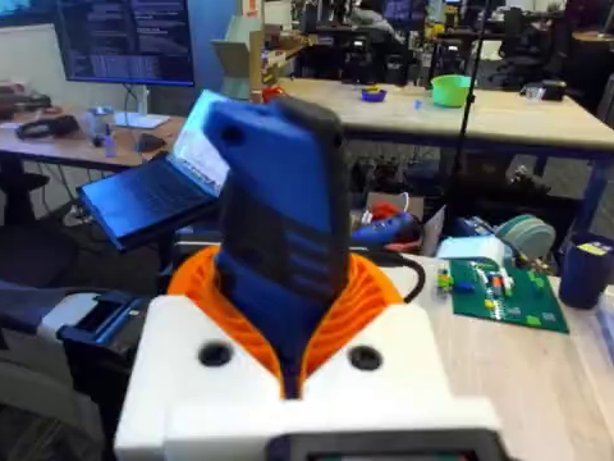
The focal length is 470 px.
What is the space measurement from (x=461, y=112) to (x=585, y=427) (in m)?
2.01

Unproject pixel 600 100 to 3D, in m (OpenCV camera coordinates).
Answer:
(3.108, -1.384, 5.171)

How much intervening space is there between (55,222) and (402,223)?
2.39 metres

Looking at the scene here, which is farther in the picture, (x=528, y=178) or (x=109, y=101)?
(x=109, y=101)

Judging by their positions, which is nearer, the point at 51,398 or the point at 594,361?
the point at 51,398

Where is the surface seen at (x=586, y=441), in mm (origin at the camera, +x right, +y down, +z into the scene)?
(305, 231, 538)

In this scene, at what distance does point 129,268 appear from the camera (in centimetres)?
234.6

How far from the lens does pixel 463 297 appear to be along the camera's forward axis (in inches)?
30.00

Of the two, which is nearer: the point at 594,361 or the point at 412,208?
the point at 594,361

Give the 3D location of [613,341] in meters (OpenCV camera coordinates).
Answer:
(0.405, 0.147, 0.652)

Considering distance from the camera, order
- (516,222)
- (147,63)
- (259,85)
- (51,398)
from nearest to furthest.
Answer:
(51,398) < (516,222) < (147,63) < (259,85)

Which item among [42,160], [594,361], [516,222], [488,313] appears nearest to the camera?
[594,361]

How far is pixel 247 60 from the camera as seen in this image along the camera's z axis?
7.551 feet

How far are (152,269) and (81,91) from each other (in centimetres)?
128.9

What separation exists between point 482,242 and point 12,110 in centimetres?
212.4

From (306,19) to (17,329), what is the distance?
515.0cm

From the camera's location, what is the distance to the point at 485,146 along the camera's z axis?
2.05m

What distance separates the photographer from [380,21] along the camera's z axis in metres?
4.62

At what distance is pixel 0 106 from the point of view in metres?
2.06

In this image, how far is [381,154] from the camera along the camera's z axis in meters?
3.54

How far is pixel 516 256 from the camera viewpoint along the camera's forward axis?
3.172ft

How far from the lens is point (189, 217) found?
99.1 centimetres

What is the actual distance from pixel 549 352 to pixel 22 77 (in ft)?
8.88
